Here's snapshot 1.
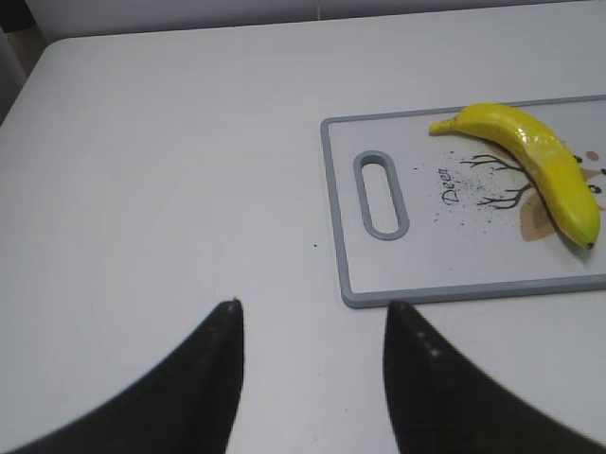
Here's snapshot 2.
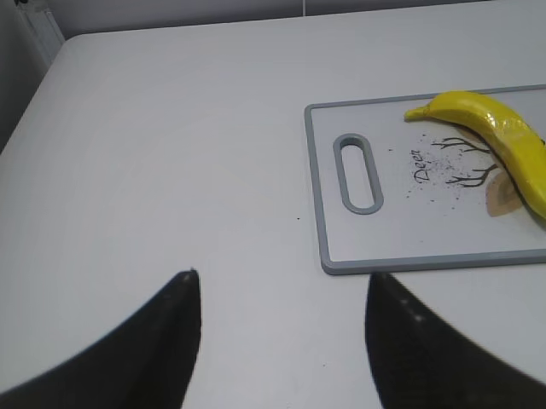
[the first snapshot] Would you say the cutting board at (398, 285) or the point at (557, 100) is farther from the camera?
point at (557, 100)

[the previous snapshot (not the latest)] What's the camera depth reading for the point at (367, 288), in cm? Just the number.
37.6

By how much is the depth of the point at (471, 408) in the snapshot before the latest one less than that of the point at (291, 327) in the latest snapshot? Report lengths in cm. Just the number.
27.5

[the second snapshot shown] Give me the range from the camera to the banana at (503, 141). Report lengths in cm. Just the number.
41.6

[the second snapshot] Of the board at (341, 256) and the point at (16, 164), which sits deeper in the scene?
point at (16, 164)

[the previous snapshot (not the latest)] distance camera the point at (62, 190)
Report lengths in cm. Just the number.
47.0

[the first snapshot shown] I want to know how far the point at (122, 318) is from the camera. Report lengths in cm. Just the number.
37.7

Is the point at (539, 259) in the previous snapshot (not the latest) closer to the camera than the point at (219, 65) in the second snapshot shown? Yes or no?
Yes

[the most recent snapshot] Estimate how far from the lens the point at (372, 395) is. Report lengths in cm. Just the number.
31.1

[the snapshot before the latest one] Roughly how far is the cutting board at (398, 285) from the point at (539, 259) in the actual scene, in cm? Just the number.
11.9

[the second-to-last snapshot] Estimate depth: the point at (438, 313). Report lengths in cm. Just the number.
36.7

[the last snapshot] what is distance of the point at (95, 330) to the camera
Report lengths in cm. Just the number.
35.9

